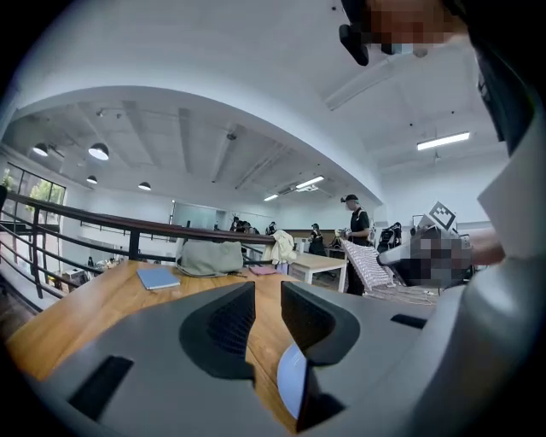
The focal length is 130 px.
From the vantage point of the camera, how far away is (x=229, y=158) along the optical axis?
12.453 ft

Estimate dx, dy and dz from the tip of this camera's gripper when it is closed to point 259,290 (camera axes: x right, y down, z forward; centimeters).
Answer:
(-5.7, 27.1, 41.8)

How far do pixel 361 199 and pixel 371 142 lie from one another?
1.824m

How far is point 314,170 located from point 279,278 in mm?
4082

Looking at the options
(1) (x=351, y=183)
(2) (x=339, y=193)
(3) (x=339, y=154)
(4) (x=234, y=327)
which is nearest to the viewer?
(4) (x=234, y=327)

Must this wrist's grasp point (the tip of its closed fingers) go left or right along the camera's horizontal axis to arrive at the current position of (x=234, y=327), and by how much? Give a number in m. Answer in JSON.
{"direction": "left", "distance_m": 0.033}

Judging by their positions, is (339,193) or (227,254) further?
(339,193)

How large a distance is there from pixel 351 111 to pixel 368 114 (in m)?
0.392

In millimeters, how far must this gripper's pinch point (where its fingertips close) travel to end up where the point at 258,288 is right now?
527

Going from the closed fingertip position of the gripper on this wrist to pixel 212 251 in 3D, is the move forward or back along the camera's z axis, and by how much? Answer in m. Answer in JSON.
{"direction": "forward", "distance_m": 0.539}

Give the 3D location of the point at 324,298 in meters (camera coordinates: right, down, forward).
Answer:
(0.034, 0.050, 0.070)

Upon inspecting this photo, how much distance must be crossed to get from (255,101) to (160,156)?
4.498 m

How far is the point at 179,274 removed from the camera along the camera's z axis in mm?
530

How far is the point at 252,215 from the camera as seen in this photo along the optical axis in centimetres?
547.7

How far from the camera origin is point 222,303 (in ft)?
0.219

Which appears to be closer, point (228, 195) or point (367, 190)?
point (367, 190)

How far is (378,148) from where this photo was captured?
2.475m

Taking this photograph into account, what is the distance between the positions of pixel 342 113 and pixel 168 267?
3.245 metres

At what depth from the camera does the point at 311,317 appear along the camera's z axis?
6.6 cm

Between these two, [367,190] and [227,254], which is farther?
[367,190]

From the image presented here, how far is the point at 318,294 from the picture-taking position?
76 mm

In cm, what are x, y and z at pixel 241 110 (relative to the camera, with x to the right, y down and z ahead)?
(-26.7, -99.6, 96.8)

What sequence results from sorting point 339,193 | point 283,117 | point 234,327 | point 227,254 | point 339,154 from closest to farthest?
point 234,327 → point 227,254 → point 283,117 → point 339,154 → point 339,193

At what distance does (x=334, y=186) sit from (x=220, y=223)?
4.808m

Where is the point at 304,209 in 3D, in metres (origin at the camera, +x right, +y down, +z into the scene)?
(1.457, -0.365, 5.365)

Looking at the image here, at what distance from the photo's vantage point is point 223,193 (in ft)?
17.176

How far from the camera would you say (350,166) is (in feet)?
6.378
